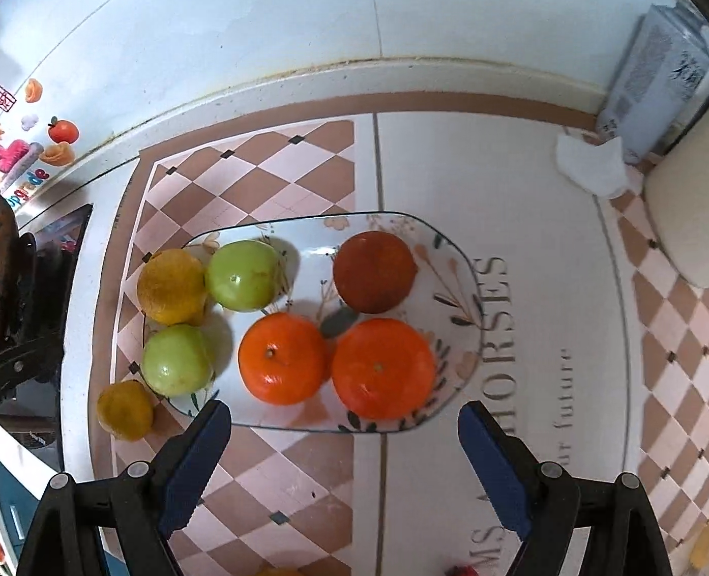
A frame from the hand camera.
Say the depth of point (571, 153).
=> Approx. 0.252 m
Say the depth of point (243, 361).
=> Approx. 0.191 m
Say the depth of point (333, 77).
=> Approx. 0.290 m
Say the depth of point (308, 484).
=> Approx. 0.209 m
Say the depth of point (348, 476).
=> Approx. 0.207 m
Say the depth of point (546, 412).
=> Approx. 0.200 m
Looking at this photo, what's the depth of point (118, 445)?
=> Approx. 0.236 m
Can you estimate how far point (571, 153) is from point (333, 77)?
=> Approx. 0.266 m
